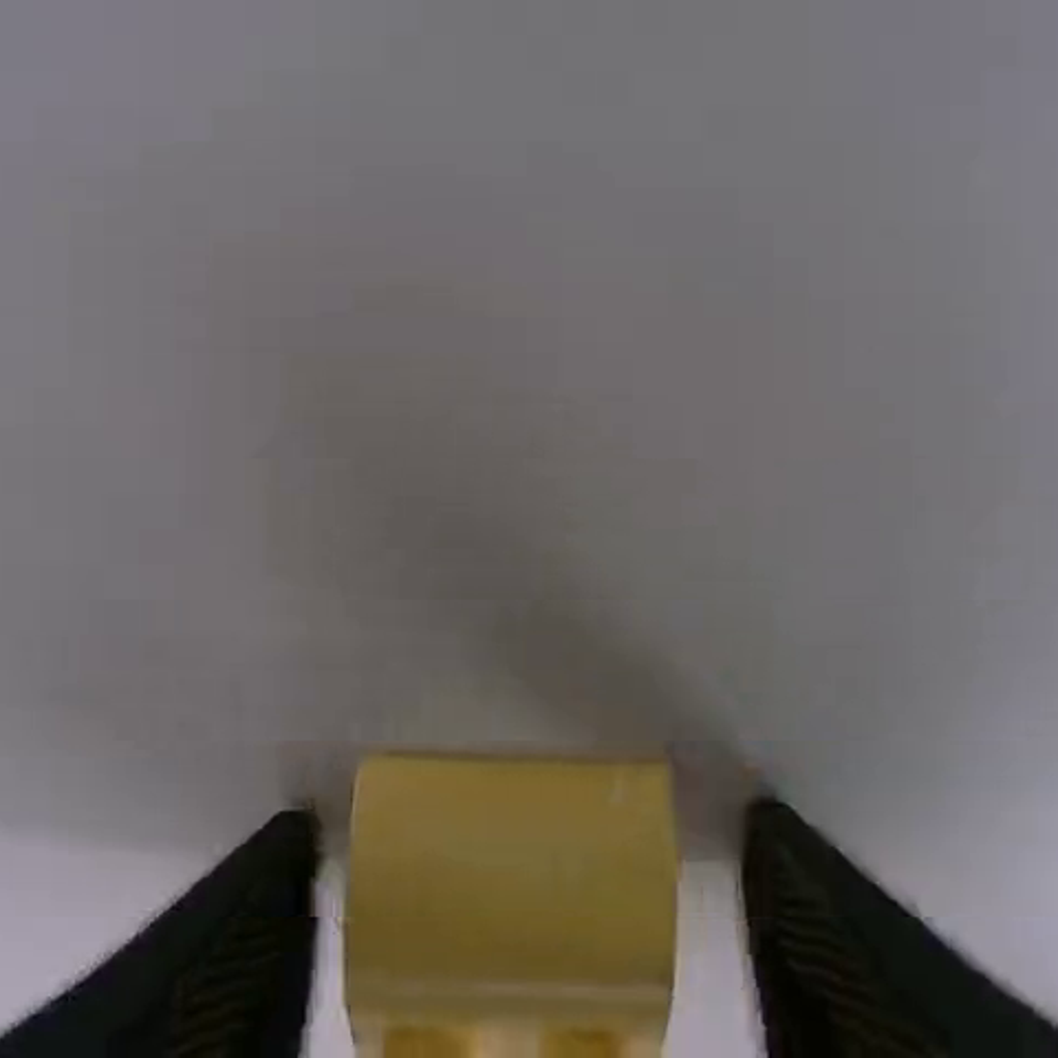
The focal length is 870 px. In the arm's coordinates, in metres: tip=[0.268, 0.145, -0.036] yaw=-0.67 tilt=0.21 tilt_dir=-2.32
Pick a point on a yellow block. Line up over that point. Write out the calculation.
Yellow block: at (510, 893)
Spot straight below the gripper: (535, 856)
Offset right in the picture ≈ -0.003 m
Offset up in the picture ≈ 0.013 m (measured parallel to the ground, though from here the point appears below the landing spot)
Picture right, in the arm's axes = (cos(yaw), sin(yaw)) = (cos(-0.67), sin(-0.67)) = (0.784, -0.621)
Picture up, in the arm's axes = (-sin(yaw), cos(yaw)) = (0.621, 0.784)
Move = offset right · picture right + offset up · picture up = -0.003 · (0.784, -0.621) + 0.013 · (0.621, 0.784) = (0.006, 0.012) m
New position = tip + move = (0.268, 0.145) + (0.006, 0.012) = (0.274, 0.157) m
Length of the move = √(0.006² + 0.012²) = 0.013 m
Lined up to begin with (within 0.02 m)? 0.013 < 0.02, so yes
